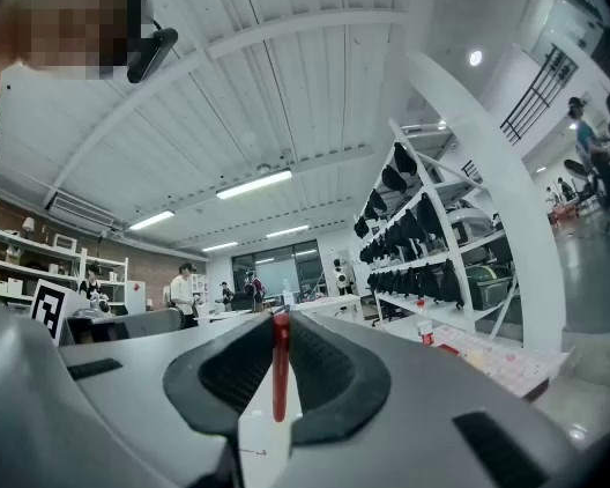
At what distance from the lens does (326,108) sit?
70.11 inches

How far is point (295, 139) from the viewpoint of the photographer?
7.193ft

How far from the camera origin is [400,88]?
1522mm

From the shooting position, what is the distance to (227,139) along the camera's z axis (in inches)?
73.83

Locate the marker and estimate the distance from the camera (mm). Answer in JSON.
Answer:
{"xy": [281, 369], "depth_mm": 111}

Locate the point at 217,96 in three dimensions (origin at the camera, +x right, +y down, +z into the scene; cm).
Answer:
(-86.6, -152.9, 128.6)

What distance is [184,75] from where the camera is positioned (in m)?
0.940

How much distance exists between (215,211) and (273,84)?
298.3 cm

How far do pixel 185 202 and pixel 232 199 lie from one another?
961 mm

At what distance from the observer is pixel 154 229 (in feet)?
11.710

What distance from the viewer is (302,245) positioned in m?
5.286

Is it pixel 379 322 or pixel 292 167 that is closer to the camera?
pixel 292 167

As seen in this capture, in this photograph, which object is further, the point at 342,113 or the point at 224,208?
the point at 224,208

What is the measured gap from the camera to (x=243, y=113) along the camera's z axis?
5.213 feet

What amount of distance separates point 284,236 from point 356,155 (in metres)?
3.239

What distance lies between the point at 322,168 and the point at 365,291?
4206 mm

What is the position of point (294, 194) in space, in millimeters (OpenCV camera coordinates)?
(-230, -1084, 3728)

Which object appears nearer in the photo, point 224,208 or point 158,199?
point 158,199
